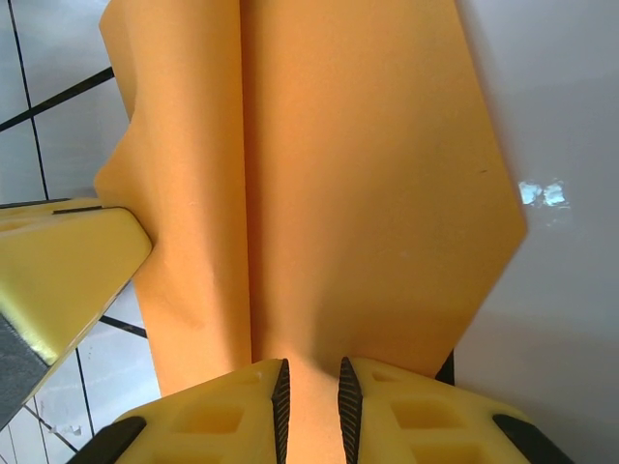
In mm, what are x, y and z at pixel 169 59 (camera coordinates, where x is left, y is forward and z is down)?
(31, 85, -40)

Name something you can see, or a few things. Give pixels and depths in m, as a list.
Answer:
- paper plane [377, 192]: 0.080 m

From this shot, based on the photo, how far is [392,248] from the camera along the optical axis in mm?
80

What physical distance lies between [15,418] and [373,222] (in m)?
0.39

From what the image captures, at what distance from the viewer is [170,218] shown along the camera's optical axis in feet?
0.33

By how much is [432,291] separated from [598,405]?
3.2cm

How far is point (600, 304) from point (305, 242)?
59mm

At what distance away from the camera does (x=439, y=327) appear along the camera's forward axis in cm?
7.7

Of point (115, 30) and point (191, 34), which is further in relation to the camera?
point (115, 30)

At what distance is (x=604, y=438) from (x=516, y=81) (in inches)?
2.39

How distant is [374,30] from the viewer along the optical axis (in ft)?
0.24

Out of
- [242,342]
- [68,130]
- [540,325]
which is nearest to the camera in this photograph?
[540,325]

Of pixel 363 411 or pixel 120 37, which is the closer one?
pixel 363 411

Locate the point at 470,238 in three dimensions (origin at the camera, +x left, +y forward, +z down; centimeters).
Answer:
(-3.0, 7.0, 0.0)

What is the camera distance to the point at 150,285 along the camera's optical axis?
117 mm

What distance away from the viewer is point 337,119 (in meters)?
0.08

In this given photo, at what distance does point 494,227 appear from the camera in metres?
0.07

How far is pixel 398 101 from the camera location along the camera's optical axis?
7.4cm
